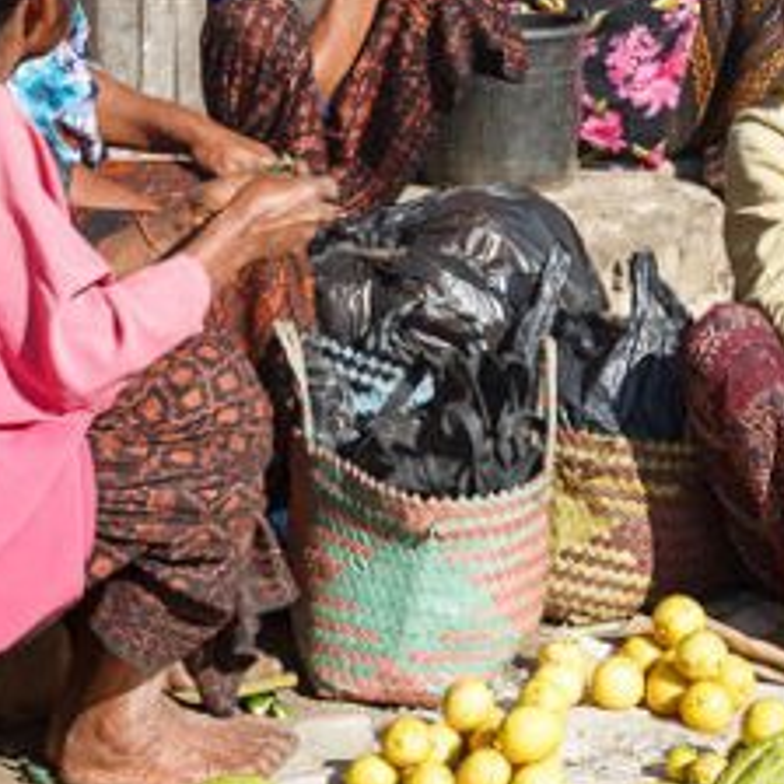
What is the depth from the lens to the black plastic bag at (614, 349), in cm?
435.2
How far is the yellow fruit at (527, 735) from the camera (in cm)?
368.9
